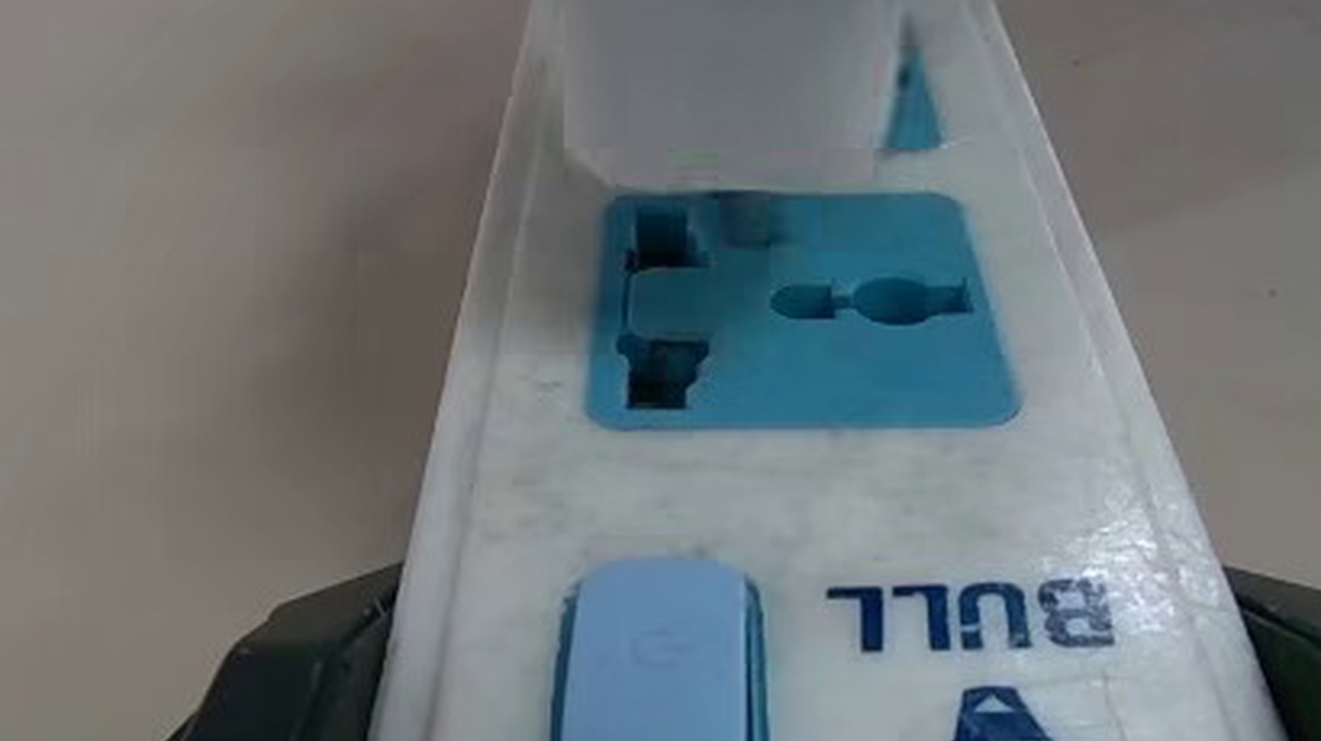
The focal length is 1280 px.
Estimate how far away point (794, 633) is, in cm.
8.1
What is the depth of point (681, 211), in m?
0.117
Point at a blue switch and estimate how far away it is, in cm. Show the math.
Pixel: (658, 691)
Opposite edges: (555, 694), (755, 694)
Apparent span = 755 - 555 = 200 px
Physical span ≈ 1.2 cm
Distance = focal length × physical span / apparent span = 1280 × 1.2 / 200 = 7.7 cm
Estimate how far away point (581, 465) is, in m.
0.094
